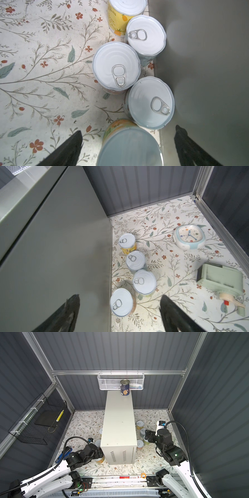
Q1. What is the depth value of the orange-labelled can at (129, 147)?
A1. Along the camera's viewing axis, the orange-labelled can at (129, 147) is 4.1 inches out.

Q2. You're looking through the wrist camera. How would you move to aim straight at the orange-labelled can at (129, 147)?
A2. You point straight at the orange-labelled can at (129, 147) after moving 0.1 inches to the right and 0.8 inches down.

